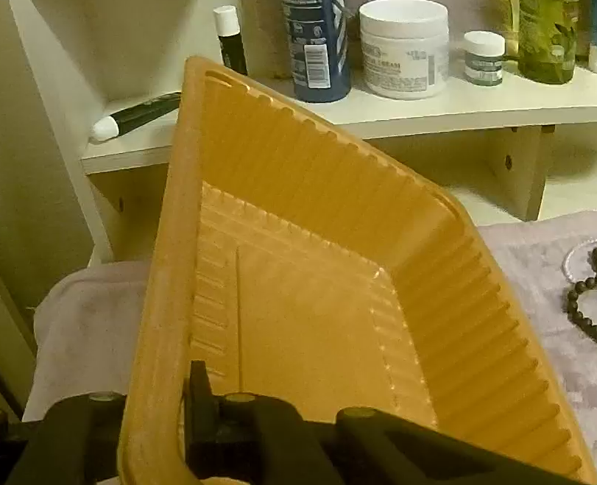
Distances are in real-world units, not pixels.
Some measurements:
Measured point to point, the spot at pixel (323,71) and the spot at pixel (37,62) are 18.8 centimeters apart.
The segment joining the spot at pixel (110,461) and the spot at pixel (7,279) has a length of 50.6 centimeters.
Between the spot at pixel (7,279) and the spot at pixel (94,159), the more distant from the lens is the spot at pixel (7,279).
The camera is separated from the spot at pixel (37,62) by 30.1 centimeters.
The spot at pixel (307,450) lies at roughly 8.4 centimeters from the camera.
